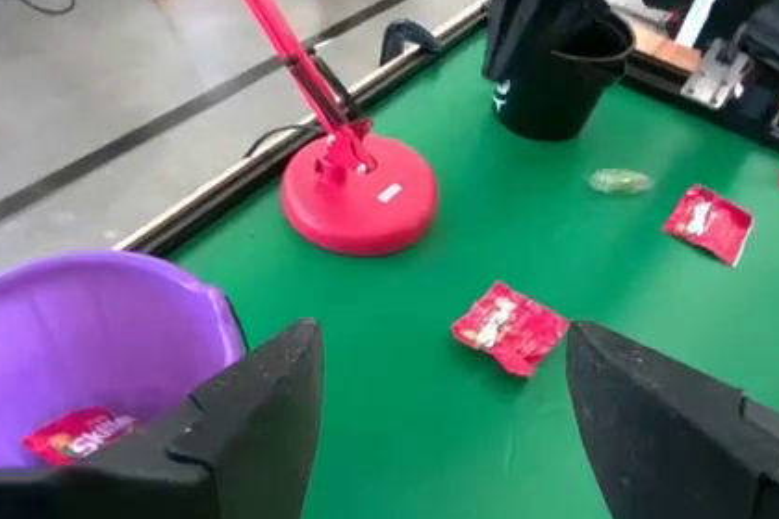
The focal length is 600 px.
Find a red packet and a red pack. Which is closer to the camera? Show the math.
Red packet: at (711, 223), depth ≈ 60.2 cm
Red pack: at (88, 429), depth ≈ 35.1 cm
Compare the depths: 35.1 < 60.2
Answer: red pack
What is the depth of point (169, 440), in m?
0.063
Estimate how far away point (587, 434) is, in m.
0.097
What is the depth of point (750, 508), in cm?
6.1
